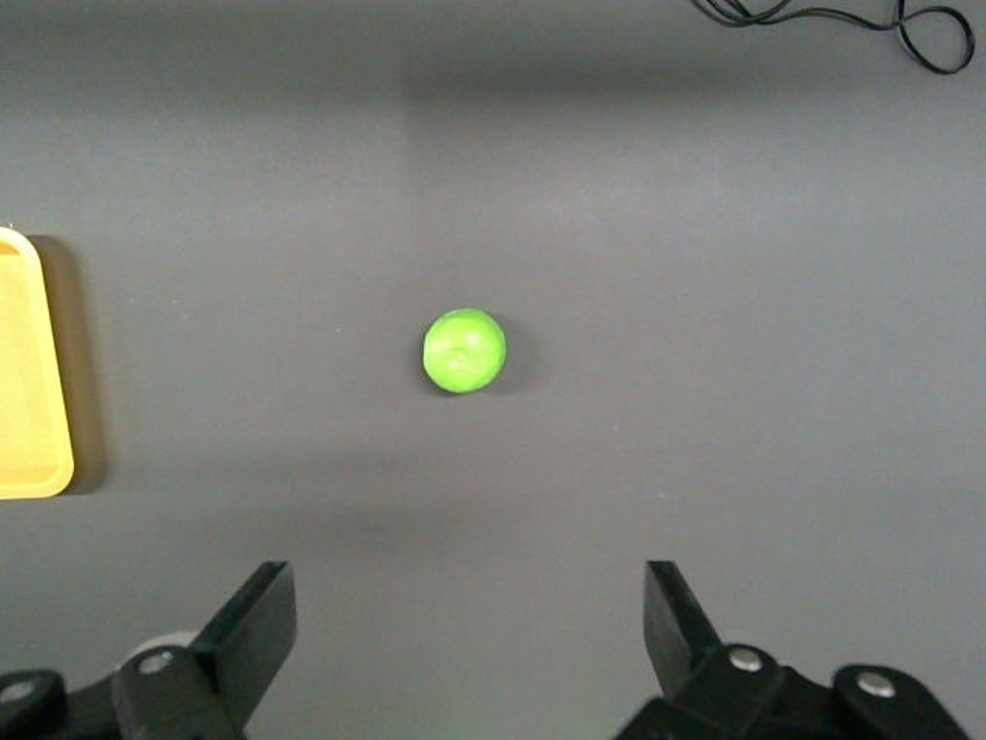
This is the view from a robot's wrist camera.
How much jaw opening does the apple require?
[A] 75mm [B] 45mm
A

